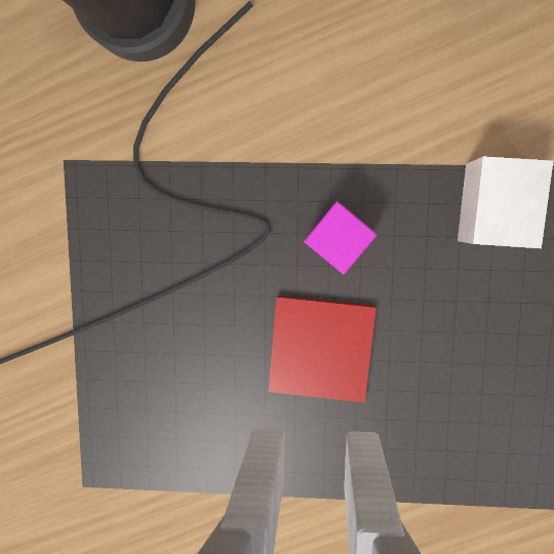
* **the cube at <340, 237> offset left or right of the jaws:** 0.6 inches right
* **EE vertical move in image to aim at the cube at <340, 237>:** Up
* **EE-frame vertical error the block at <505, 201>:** 3.1 inches up
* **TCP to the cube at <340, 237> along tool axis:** 8.1 inches
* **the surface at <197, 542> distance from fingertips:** 14.1 inches
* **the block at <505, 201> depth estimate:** 11.8 inches
